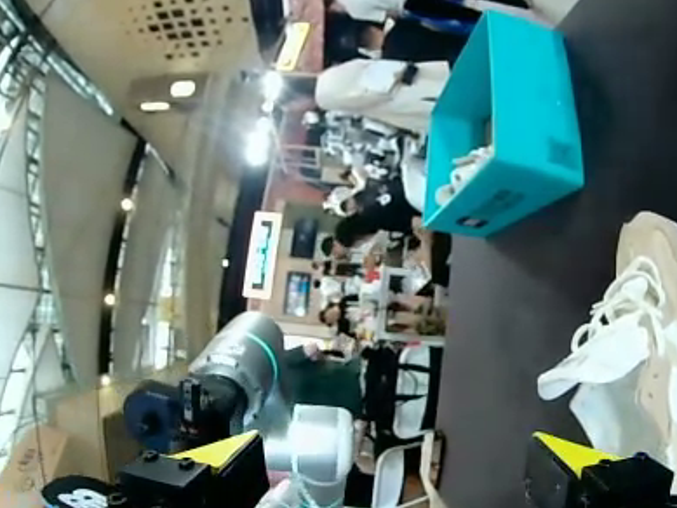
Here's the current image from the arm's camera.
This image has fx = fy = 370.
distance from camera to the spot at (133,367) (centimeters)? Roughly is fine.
545 centimeters
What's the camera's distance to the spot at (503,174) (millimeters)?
443 millimeters
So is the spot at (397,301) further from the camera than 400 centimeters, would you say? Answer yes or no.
no
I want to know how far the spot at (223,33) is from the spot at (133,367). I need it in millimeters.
5562 millimeters
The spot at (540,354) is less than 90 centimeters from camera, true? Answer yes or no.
yes
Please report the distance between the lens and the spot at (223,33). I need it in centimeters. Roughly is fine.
476 centimeters
